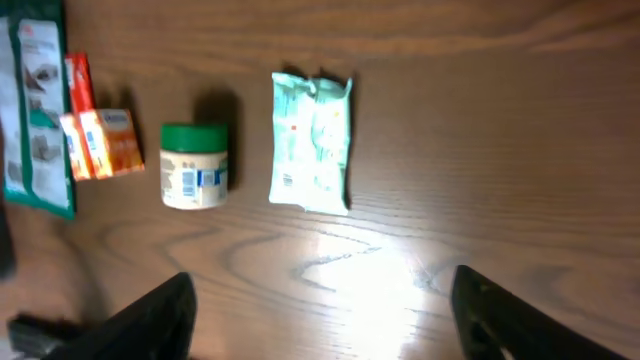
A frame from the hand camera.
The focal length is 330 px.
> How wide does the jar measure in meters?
0.06
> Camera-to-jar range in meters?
0.31
